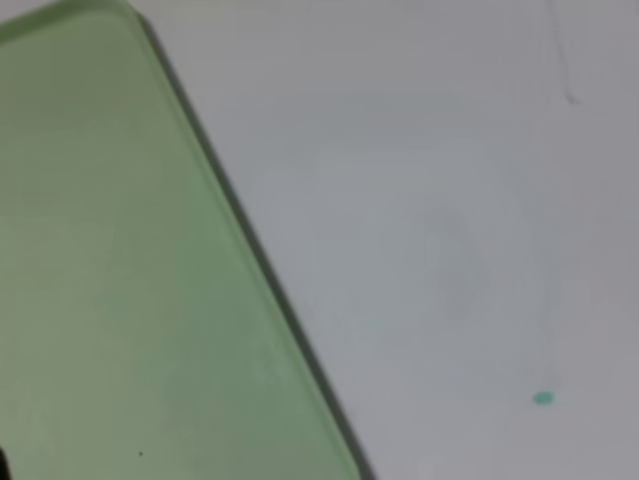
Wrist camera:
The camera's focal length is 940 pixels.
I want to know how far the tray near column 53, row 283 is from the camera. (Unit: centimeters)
48.7
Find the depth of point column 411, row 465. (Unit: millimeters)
411
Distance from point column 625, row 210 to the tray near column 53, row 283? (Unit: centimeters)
28.9
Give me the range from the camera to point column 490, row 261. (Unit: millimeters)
456
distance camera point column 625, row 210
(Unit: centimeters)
45.8
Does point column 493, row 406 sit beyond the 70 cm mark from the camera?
No.
